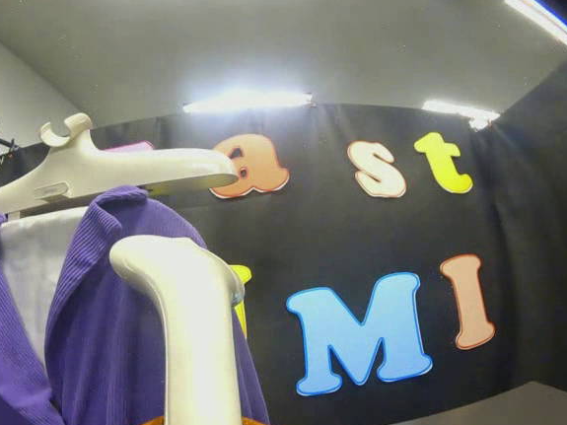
### Range to the purple jacket @ (5, 385) in millimeters?
162 mm

### Camera distance of the garment steamer @ (192, 385) in millimeters?
98 mm

### What's the depth of the spot at (439, 231) in this frame in millimeters?
898 mm

### Looking at this photo, is the spot at (303, 188) or the spot at (35, 307) farther from where the picture was taken?
the spot at (303, 188)

### How distant is the spot at (399, 299) from the garment steamer @ (192, 385) in millimeters?
793 mm

### how far the spot at (439, 231) from the purple jacket @ (5, 385)
I need it in millimeters.
1030 mm

